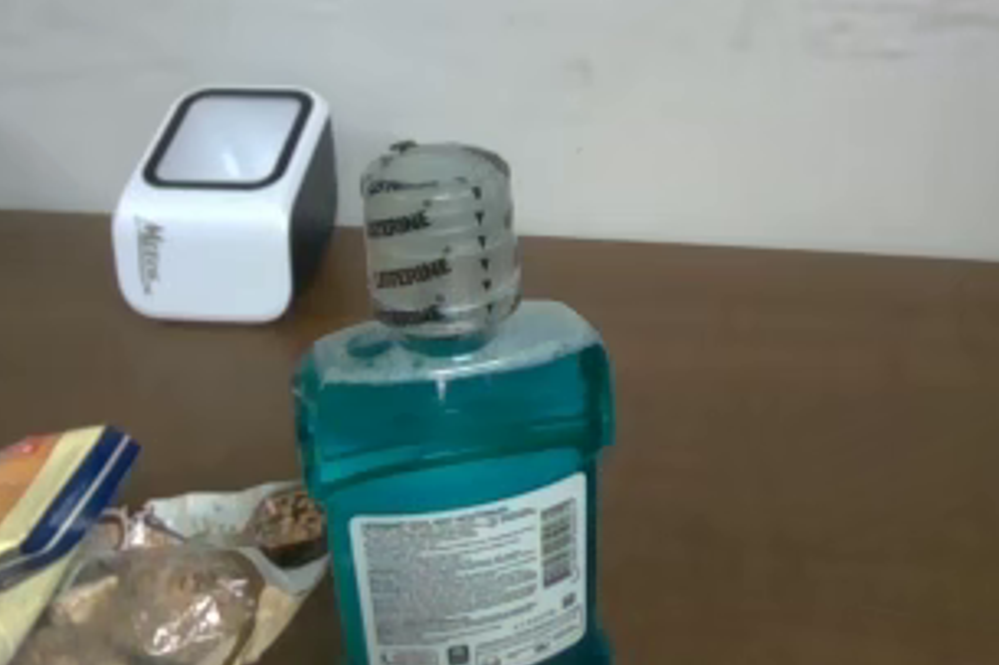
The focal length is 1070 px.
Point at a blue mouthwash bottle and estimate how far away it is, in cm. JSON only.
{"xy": [453, 391], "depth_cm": 23.9}
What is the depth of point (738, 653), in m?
0.34
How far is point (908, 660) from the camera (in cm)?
33.6
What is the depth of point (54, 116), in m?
0.65
